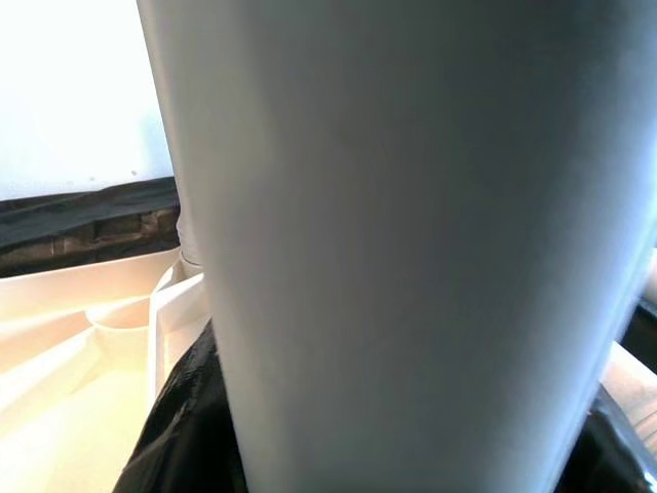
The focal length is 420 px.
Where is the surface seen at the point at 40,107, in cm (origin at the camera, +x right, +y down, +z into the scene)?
(-26.8, -12.5, 38.5)

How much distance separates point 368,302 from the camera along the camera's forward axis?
0.171 ft

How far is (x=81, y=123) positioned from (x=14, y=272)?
151 millimetres

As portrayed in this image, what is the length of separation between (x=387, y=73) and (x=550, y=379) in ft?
0.158

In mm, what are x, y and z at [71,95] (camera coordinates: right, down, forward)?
(-242, -138, 389)

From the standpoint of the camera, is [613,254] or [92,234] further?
[92,234]

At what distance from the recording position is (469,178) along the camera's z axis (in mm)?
46

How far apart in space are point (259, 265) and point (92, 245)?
395 millimetres

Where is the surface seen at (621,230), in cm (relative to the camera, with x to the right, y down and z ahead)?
(3.8, -0.1, 5.3)

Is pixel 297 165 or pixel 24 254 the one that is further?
pixel 24 254

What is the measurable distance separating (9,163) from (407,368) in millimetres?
466

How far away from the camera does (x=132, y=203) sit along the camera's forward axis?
42.7 cm

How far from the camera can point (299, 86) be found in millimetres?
45

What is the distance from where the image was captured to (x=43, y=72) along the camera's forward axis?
376 mm

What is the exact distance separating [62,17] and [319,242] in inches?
17.34

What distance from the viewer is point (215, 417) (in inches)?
2.47

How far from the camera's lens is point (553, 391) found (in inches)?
2.37

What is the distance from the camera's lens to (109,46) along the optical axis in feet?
1.262

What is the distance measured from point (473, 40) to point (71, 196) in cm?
46.6

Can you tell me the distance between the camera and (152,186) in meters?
0.447

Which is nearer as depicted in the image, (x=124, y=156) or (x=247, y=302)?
(x=247, y=302)
